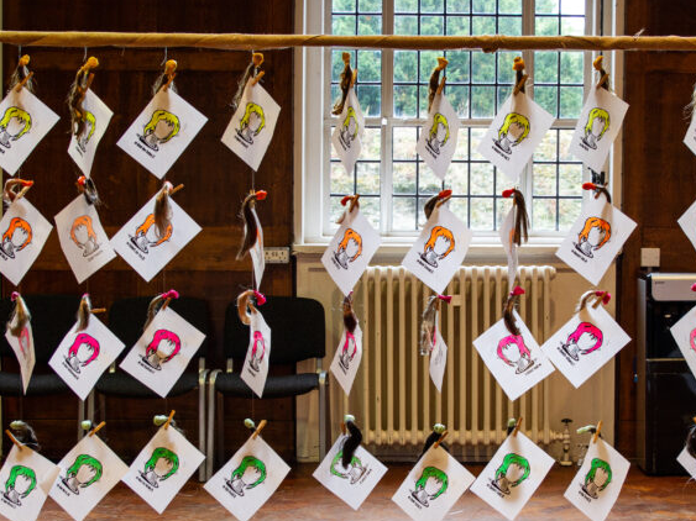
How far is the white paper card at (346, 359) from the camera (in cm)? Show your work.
Edge pixels: (359, 323), (338, 384)
Actual span ≈ 21.4 cm
Span in pixels = √((359 − 338)² + (384 − 323)²) = 65 px
Focal length ≈ 1390 px
Depth = focal length × actual span / span in pixels = 1390 × 21.4 / 65 = 457.6 cm
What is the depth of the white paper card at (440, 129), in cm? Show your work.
Edge pixels: (439, 90), (440, 179)
Actual span ≈ 29.3 cm
Span in pixels = √((440 − 439)² + (179 − 90)²) = 89 px
Depth = focal length × actual span / span in pixels = 1390 × 29.3 / 89 = 457.6 cm
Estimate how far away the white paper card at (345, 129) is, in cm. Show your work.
Edge pixels: (354, 88), (342, 164)
Actual span ≈ 25.8 cm
Span in pixels = √((354 − 342)² + (164 − 88)²) = 77 px
Depth = focal length × actual span / span in pixels = 1390 × 25.8 / 77 = 465.7 cm
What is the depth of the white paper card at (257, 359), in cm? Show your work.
Edge pixels: (263, 316), (251, 390)
Actual span ≈ 25.6 cm
Span in pixels = √((263 − 251)² + (390 − 316)²) = 75 px
Depth = focal length × actual span / span in pixels = 1390 × 25.6 / 75 = 474.5 cm
